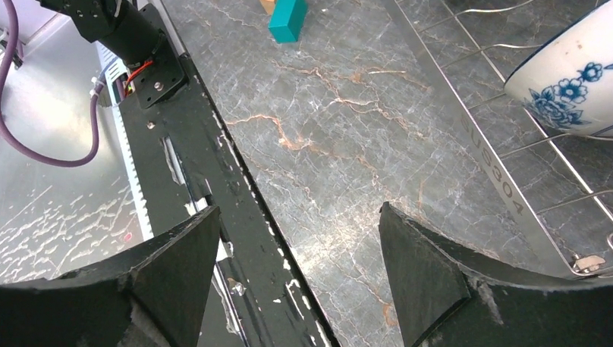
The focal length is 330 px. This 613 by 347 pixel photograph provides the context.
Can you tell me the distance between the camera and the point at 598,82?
13.1 centimetres

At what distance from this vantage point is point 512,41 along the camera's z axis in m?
0.268

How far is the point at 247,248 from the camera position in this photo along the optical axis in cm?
28.7

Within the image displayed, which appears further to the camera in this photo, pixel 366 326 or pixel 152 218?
pixel 152 218

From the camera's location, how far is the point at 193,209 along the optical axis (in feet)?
1.055

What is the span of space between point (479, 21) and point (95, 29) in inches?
15.72

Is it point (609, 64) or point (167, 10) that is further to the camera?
point (167, 10)

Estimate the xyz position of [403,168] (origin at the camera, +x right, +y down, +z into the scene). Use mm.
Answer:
(77, -4, 263)

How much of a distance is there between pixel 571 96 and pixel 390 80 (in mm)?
168

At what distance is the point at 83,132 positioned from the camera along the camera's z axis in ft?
1.451

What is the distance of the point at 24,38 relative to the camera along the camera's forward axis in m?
0.623

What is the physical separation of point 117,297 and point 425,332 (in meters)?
0.080

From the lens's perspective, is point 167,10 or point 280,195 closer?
point 280,195

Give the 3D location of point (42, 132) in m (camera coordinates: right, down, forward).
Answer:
(-0.394, -0.061, 0.481)

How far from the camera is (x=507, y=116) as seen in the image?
0.814 feet

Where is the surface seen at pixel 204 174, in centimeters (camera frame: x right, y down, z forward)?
(-10.5, 0.1, 33.6)

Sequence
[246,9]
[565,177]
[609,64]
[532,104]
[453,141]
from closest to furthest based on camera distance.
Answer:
[609,64], [532,104], [565,177], [453,141], [246,9]

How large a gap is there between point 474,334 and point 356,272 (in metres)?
0.184

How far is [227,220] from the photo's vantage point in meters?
0.306

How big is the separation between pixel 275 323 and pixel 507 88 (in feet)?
0.733

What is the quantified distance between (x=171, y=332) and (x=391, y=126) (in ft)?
0.769

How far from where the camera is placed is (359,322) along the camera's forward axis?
0.233 metres

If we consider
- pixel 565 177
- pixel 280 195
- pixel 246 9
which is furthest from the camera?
pixel 246 9
